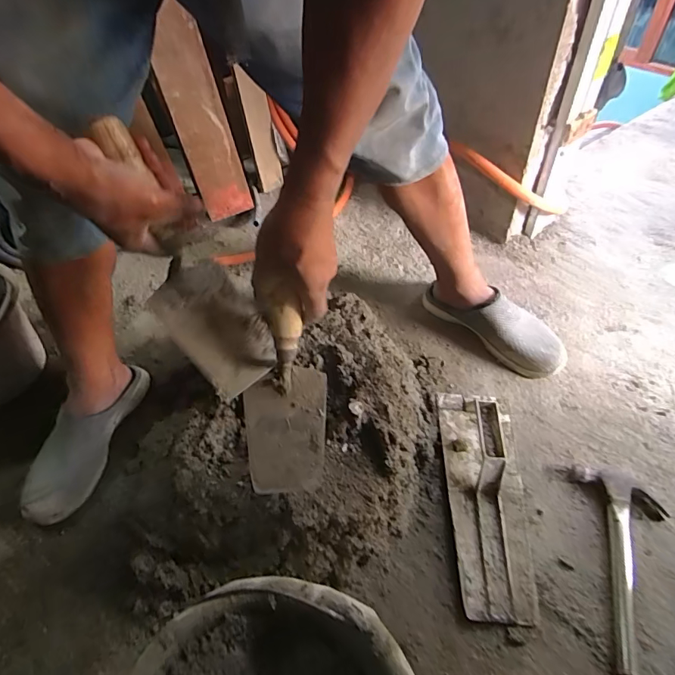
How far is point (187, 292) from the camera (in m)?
0.43
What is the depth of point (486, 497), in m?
0.55
